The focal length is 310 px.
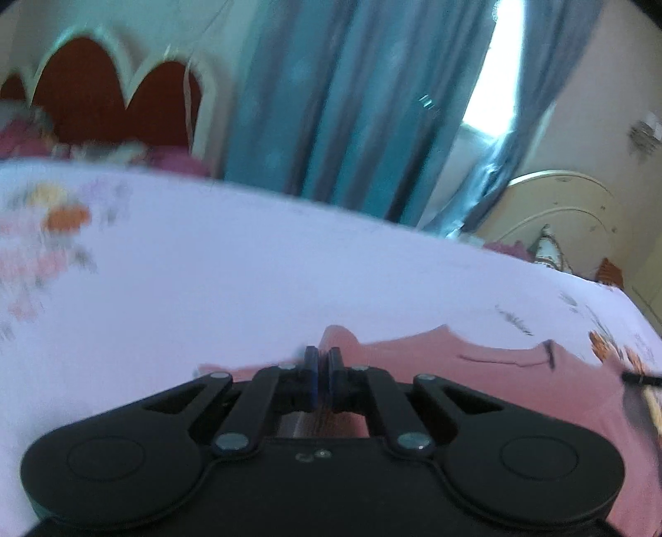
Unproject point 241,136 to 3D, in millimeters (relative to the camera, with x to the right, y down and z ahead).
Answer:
(-312, -548, 1048)

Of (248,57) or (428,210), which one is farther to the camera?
(428,210)

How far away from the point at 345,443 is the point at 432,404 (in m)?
0.03

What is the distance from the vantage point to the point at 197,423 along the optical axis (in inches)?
2.66

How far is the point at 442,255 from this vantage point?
40.5cm

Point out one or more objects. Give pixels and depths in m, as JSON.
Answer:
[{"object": "scalloped headboard", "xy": [103, 95], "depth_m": 0.876}, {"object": "sheet", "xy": [256, 289], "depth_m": 0.238}, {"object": "pink knit garment", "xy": [476, 371], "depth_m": 0.230}]

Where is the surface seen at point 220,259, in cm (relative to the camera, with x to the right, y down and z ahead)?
(-8.8, -1.8, 25.3)

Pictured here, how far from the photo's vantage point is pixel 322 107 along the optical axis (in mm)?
1026

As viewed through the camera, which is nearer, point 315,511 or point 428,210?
point 315,511

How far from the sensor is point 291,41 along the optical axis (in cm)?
84.4

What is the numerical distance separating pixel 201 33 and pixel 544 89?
147.4cm

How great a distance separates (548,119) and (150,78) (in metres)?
1.83

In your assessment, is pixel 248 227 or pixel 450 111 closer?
pixel 248 227

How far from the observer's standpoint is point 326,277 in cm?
28.0

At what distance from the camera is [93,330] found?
152mm

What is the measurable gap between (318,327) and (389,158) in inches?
42.55

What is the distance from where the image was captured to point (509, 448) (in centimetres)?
5.1

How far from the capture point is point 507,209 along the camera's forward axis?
4.245 ft
